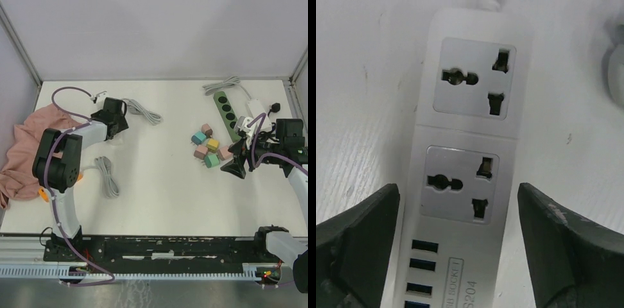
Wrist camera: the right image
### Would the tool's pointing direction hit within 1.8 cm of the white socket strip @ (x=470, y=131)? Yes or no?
no

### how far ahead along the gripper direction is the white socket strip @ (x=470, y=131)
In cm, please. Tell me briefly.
Estimated 1.1 cm.

